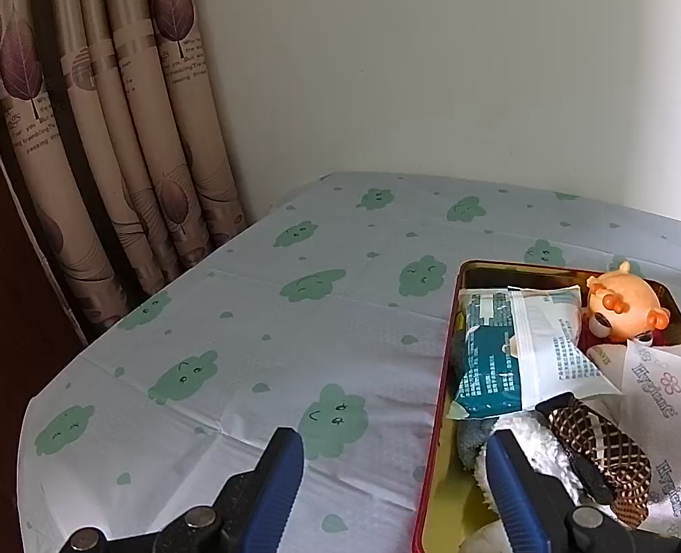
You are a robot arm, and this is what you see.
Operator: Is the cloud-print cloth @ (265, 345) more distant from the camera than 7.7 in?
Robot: Yes
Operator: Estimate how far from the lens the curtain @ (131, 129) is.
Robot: About 25.0 in
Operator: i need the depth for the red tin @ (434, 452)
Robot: About 6.8 in
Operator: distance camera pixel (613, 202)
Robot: About 18.2 in
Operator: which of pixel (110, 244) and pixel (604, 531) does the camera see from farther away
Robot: Pixel (110, 244)
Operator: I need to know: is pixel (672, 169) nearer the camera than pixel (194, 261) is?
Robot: Yes
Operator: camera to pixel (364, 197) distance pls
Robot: About 22.4 in
